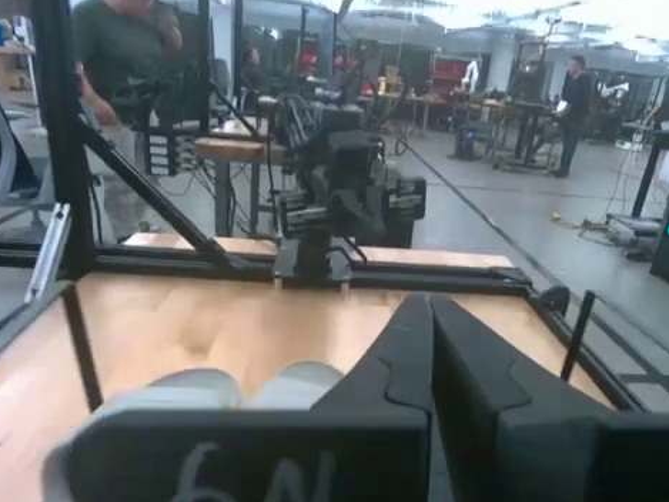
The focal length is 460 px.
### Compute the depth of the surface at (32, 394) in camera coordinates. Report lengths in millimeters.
474 mm

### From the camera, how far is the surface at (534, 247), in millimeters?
3216 mm

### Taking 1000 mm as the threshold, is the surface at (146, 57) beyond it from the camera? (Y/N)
Y

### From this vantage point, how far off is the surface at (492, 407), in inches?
2.3 in

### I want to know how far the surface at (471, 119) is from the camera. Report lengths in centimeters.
470.1 cm

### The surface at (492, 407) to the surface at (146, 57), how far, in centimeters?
209.5 cm

